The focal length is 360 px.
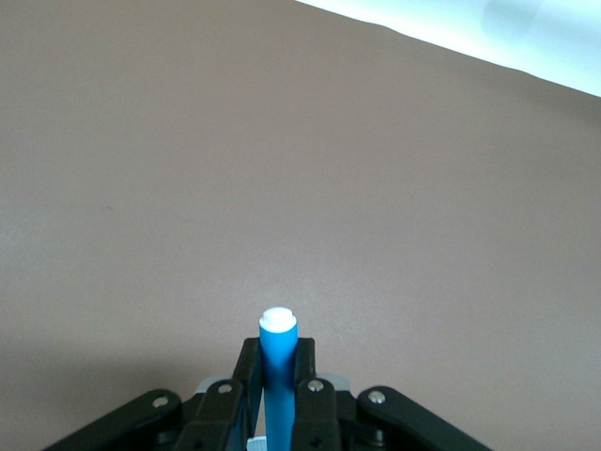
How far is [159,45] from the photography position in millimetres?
389

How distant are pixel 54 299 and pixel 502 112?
1.693ft

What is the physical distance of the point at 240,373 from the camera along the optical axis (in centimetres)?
13.1

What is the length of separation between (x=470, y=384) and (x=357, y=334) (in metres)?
0.12

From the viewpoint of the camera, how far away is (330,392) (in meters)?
0.12

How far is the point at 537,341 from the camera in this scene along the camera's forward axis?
0.36 meters

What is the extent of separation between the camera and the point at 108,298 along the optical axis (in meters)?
0.31

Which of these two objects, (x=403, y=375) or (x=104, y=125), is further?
(x=104, y=125)

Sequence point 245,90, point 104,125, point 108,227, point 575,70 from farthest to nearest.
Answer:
point 575,70, point 245,90, point 104,125, point 108,227

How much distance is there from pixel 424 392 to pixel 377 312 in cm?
8.2

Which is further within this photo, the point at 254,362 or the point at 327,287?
the point at 327,287

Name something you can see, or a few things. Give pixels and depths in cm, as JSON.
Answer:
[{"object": "blue marker", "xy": [279, 361], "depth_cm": 14.5}]

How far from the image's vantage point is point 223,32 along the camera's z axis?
1.337ft

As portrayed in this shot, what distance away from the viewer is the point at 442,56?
1.487ft

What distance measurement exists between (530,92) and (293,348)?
1.587 ft

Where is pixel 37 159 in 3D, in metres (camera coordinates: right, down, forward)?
(-0.245, -0.062, 0.332)

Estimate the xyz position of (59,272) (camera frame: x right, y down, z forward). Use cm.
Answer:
(-20.7, 3.9, 30.7)

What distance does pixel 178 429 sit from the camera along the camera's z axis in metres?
0.11
